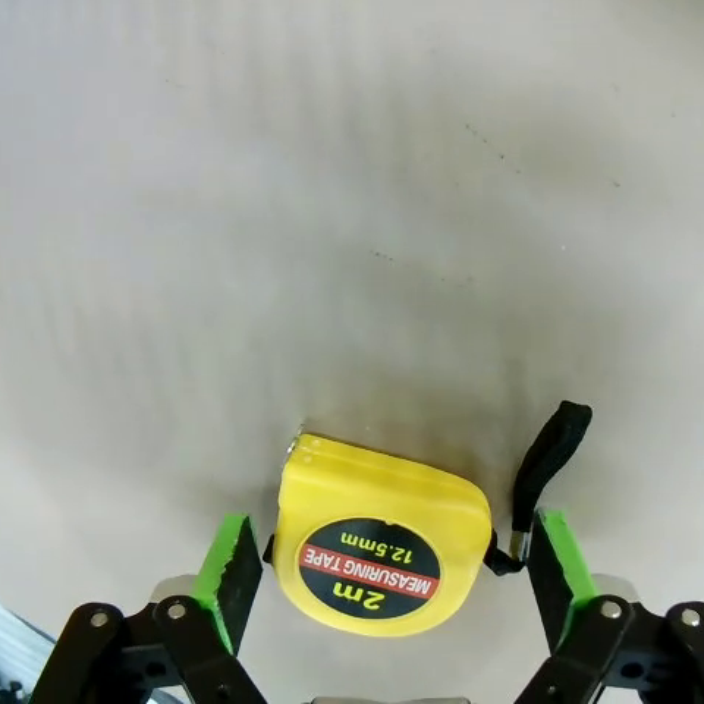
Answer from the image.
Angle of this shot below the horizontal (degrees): 68 degrees
